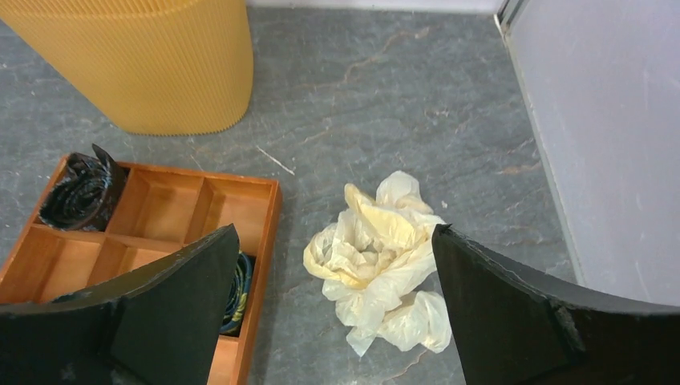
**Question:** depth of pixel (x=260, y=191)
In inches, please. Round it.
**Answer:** Roughly 17in from the viewpoint.

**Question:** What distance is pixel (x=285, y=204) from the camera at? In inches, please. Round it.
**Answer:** Approximately 17in.

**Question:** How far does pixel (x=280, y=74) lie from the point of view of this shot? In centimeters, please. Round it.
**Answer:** About 53cm.

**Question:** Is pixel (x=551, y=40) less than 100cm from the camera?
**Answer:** Yes

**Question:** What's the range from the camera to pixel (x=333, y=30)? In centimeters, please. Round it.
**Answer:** The camera is 58cm from pixel (x=333, y=30).

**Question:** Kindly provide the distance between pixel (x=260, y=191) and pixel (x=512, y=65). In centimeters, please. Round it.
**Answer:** Close to 46cm.

